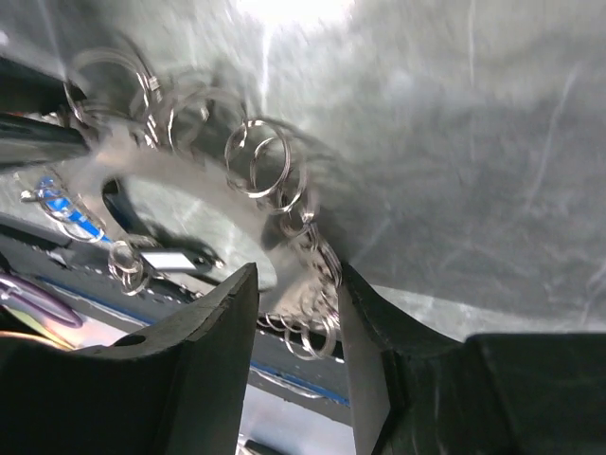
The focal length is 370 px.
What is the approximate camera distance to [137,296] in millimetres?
281

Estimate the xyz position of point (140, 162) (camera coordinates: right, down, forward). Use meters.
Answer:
(-0.064, -0.024, 0.141)

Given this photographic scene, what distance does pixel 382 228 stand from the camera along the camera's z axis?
0.124m

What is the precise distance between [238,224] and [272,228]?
0.017 metres

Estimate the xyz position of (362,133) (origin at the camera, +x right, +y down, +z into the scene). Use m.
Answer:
(0.014, -0.025, 0.100)

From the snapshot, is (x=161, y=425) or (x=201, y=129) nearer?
(x=161, y=425)

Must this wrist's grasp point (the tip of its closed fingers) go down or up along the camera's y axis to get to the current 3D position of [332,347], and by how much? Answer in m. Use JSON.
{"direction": "down", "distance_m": 0.049}

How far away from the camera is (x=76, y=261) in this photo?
0.288 metres

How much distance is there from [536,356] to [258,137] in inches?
3.89

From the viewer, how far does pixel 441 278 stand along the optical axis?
0.129 meters

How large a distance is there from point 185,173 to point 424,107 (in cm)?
8.8

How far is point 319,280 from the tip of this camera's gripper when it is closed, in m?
0.012

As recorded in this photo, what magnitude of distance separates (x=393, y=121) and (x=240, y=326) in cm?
7.5

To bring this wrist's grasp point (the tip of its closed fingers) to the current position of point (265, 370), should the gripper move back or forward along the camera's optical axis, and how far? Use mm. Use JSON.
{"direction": "forward", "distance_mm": 125}

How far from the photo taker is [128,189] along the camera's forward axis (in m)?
0.172

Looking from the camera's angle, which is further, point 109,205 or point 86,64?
point 109,205

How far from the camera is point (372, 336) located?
0.253 feet

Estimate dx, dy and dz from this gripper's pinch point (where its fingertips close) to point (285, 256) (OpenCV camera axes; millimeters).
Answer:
(-5, -6, 3)

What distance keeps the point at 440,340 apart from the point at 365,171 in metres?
0.053

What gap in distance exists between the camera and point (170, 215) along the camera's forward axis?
17.5cm

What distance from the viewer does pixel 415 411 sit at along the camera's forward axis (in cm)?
5.3

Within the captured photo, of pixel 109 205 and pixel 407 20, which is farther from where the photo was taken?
pixel 109 205

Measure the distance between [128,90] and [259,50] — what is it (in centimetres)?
5.7

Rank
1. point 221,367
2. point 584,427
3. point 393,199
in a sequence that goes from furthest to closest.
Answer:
point 393,199
point 221,367
point 584,427

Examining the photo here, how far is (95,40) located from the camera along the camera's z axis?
11.5 centimetres

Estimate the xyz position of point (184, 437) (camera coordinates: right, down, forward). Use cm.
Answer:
(-2.4, 4.1, 7.1)

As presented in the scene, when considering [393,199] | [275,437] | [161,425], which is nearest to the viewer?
[161,425]
